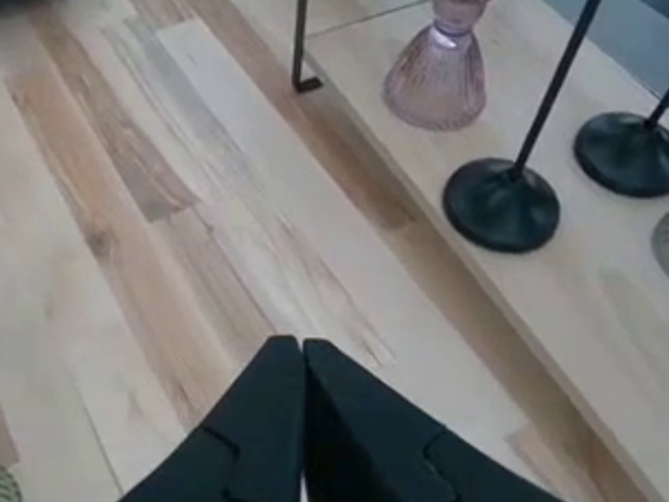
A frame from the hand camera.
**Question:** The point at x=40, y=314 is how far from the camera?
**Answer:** Roughly 0.429m

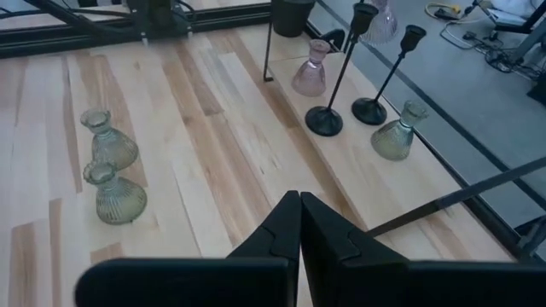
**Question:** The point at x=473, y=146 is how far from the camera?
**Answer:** Roughly 1.845m

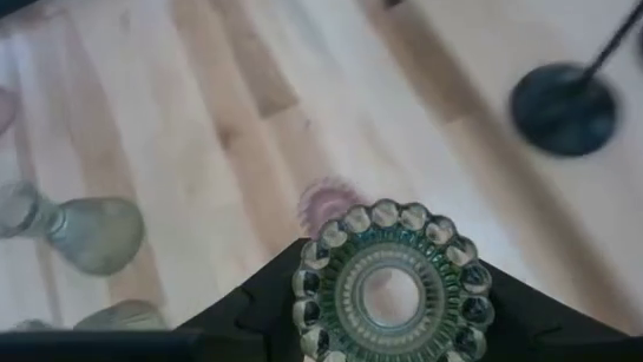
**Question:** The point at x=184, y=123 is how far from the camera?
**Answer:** Roughly 0.371m

